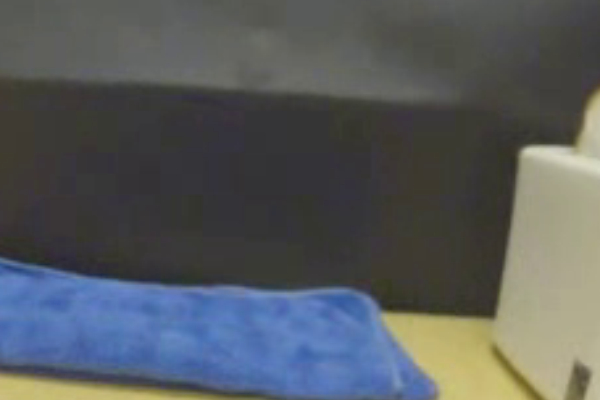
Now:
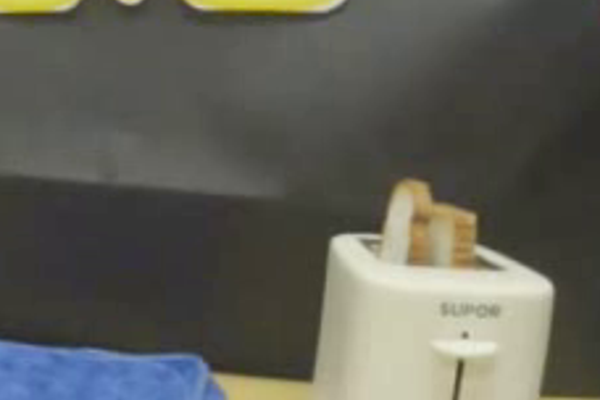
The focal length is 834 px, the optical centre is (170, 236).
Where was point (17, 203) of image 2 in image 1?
[133, 119]
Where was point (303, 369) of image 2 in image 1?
[481, 303]
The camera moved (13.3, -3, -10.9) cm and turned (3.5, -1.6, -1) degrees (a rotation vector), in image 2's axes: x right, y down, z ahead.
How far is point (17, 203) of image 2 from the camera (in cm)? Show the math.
Match in image 1: (133, 119)
Lens distortion: too large to triangulate
Estimated depth ≈ 76.3 cm
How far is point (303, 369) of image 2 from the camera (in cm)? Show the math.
Match in image 1: (481, 303)
Lens distortion: too large to triangulate
Estimated depth ≈ 72.0 cm
